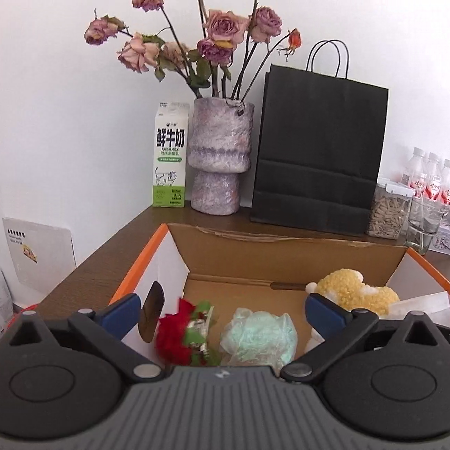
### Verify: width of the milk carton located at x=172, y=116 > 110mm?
no

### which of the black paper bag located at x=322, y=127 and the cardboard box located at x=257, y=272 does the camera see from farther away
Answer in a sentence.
Of the two, the black paper bag located at x=322, y=127 and the cardboard box located at x=257, y=272, the farther is the black paper bag.

